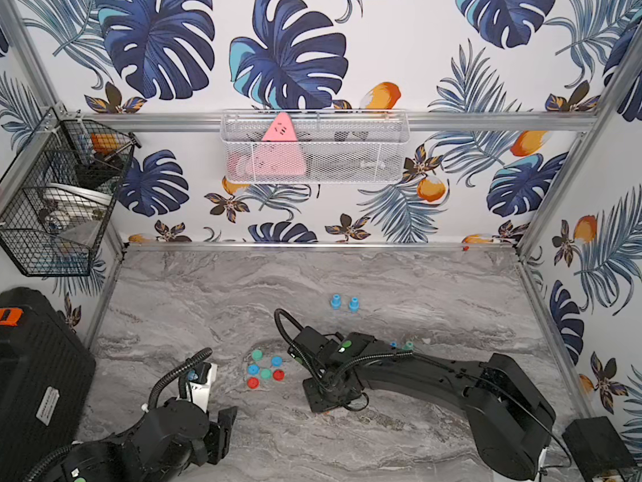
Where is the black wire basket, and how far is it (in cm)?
(52, 216), 84.7 cm
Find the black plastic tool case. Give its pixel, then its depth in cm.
(23, 400), 72.9 cm
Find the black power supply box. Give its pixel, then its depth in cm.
(593, 443), 81.9 cm
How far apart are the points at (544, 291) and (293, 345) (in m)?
0.837
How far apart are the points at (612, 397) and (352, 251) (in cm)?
71.7
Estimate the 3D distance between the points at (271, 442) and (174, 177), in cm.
69.5
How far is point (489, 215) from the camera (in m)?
1.195
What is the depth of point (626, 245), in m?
0.879
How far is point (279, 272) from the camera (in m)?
1.188
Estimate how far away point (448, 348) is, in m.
1.030
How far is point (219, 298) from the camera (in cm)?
112.6
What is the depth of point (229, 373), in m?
0.985
